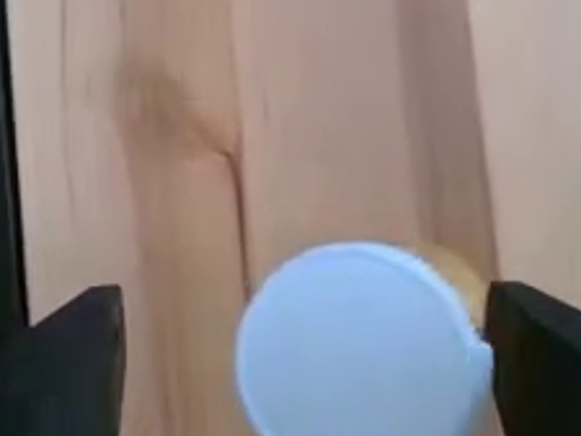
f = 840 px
camera range to the spot at pixel column 404, row 424 (centimeters) = 9.1
camera proximity the spot at pixel column 184, row 367 vs the spot at pixel column 522, row 432 = spot at pixel column 522, row 432
the spot at pixel column 367, row 416 observed depth (centimeters) = 9.2
the spot at pixel column 233, row 243 z-depth (centimeters) = 16.4
